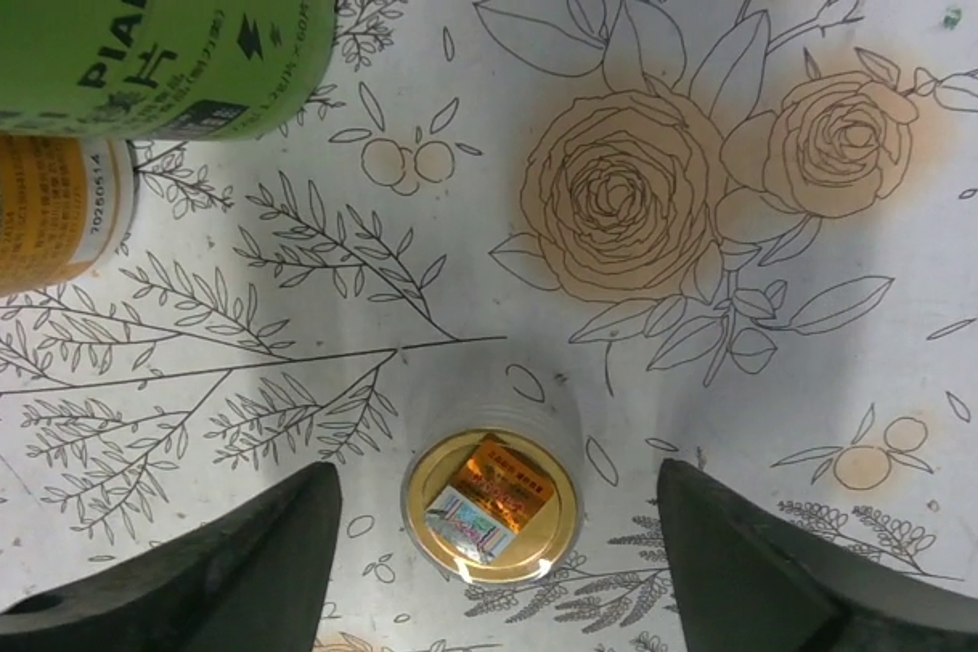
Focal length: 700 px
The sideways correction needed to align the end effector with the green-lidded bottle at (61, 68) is 4.7cm left.
